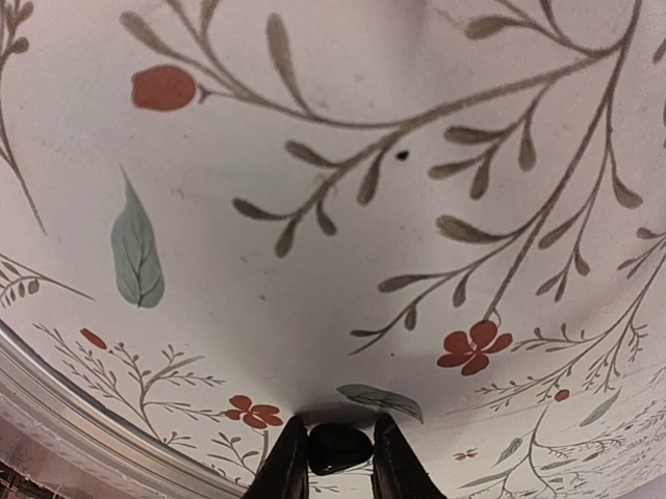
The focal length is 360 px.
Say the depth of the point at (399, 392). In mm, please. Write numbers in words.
Eighty-three millimetres.
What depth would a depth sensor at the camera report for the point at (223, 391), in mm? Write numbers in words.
Eighty-six millimetres.
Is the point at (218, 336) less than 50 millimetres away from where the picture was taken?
No.
